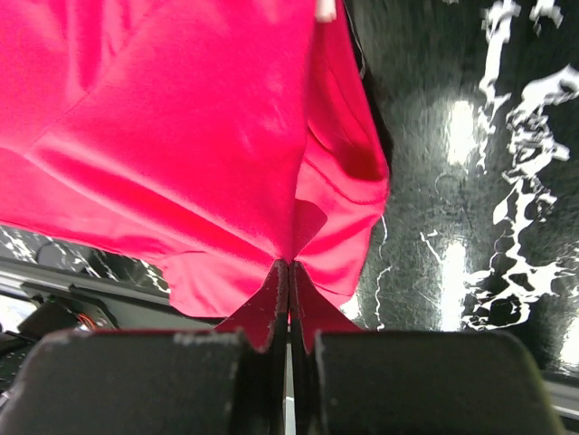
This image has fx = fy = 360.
Looking at this photo, would you say the spot at (436,314) is nearer to the camera than the spot at (273,67)? Reply YES or NO.
NO

Along the camera's depth axis, how much farther is the spot at (327,205) than the spot at (212,31)? Give it in centimetres.
about 5.0 cm

How far does the spot at (401,89) lie from the point of view of this shot? Give it in centimetres.
about 17.8 cm

Tell me the distance between the spot at (504,37) and the spot at (327,205). Give it in centimetres.
about 12.2 cm

how much farther is the spot at (190,307) compared to the spot at (504,37)
Give it in centimetres.
about 23.0 cm

